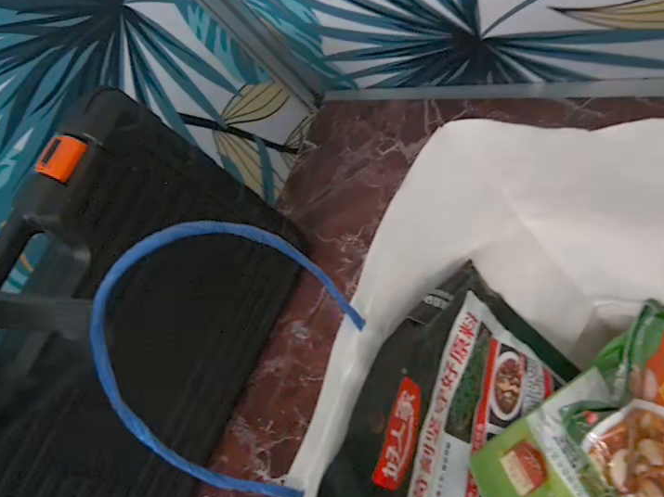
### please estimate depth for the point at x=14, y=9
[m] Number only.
0.666

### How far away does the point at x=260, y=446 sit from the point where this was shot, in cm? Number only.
66.3

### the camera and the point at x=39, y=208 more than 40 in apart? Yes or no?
No.

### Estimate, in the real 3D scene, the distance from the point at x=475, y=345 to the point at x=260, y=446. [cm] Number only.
39.2

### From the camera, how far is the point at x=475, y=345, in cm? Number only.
33.1

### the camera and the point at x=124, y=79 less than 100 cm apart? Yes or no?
Yes.

